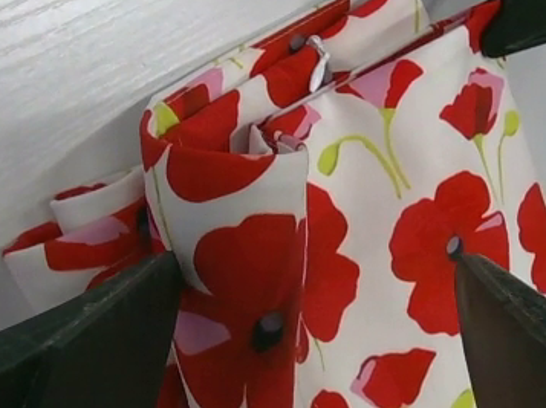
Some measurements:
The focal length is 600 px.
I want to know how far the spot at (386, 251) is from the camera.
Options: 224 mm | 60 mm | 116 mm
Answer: 224 mm
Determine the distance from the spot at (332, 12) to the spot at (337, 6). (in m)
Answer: 0.003 m
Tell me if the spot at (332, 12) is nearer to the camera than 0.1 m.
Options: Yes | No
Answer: No
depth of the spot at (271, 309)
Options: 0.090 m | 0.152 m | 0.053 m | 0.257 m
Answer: 0.152 m
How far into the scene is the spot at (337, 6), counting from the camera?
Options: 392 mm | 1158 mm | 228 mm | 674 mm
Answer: 228 mm
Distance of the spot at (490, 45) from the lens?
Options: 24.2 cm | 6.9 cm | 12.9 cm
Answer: 24.2 cm
